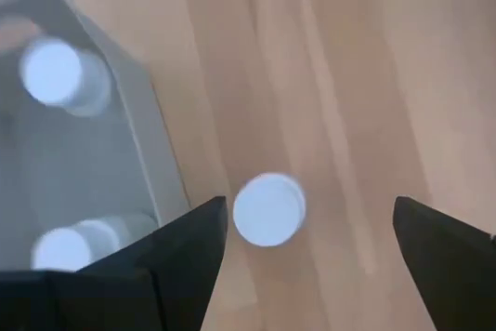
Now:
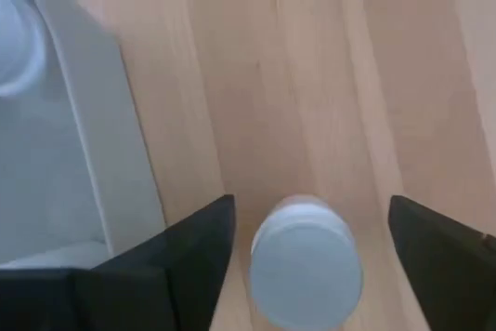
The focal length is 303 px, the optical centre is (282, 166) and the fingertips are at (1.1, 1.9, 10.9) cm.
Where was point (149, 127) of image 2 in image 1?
[174, 136]
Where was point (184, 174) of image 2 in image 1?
[200, 172]
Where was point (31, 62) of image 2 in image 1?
[101, 92]
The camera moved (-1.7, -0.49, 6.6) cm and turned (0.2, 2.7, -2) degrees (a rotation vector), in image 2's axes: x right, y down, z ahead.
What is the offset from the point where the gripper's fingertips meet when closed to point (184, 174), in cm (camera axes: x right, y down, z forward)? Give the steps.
Same point in image 1: (200, 172)
Lens distortion: small
With the camera's turn undone = (200, 172) rotated by (-0.2, -2.7, 2) degrees = (184, 170)
Parallax in y = 170 - 174 = -4 px, too small to triangulate
Estimated depth ≈ 16.9 cm
Right of the camera = (x - centre x) · depth / focal length = (184 - 282) · 16.9 / 303 = -5.5 cm
Down from the camera = (y - centre y) · depth / focal length = (174 - 166) · 16.9 / 303 = 0.4 cm
Offset = (right, down, depth) - fingertips = (-5.5, 0.4, 16.9) - (1.1, 1.9, 10.9) = (-6.6, -1.5, 6.0) cm
Would the fingertips close on that exact spot? no
